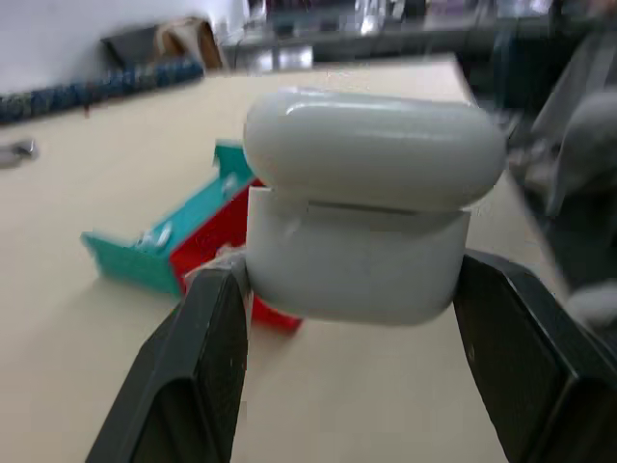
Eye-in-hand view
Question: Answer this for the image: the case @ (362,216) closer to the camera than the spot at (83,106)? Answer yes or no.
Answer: yes

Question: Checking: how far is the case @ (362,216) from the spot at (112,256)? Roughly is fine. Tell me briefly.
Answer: Looks like 21 cm.

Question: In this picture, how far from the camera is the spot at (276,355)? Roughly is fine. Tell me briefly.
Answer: Looks like 18 cm.

